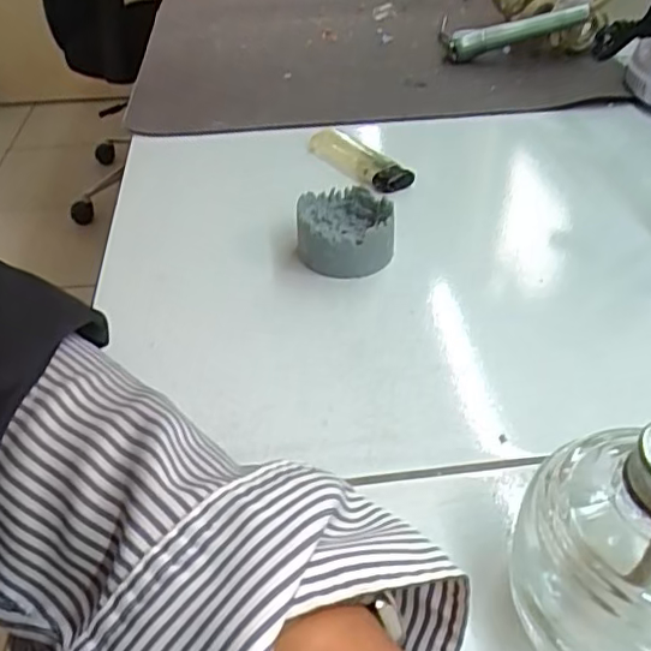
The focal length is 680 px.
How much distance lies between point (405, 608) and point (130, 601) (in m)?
0.076

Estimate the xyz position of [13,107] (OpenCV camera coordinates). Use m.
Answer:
(-0.952, -0.666, 2.083)

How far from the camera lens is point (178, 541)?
6.22 inches

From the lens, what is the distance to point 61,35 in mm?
1474

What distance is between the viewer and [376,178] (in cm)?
40.7

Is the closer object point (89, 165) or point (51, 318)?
point (51, 318)

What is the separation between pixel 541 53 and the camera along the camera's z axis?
0.548 meters

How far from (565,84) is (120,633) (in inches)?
19.54

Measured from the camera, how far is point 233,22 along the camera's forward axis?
0.628 metres

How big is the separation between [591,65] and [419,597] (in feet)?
1.448

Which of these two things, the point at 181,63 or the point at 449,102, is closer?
the point at 449,102

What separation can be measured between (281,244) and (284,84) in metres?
0.246

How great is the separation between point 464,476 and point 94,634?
14.5 cm

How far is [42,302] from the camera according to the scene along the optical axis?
239mm

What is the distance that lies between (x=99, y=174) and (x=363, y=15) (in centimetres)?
148.8

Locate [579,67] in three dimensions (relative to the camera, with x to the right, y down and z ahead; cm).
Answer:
(19.1, -19.3, 51.1)

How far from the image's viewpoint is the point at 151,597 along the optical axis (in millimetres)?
152

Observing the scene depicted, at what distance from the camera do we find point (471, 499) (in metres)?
0.245

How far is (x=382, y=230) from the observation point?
0.330 metres

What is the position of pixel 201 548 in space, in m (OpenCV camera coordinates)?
(-0.029, 0.051, 0.157)

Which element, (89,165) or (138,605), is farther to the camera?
(89,165)

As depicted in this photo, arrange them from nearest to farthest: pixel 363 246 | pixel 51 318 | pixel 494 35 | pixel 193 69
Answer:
pixel 51 318, pixel 363 246, pixel 494 35, pixel 193 69

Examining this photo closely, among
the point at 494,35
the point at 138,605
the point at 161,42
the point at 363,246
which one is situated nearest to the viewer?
the point at 138,605
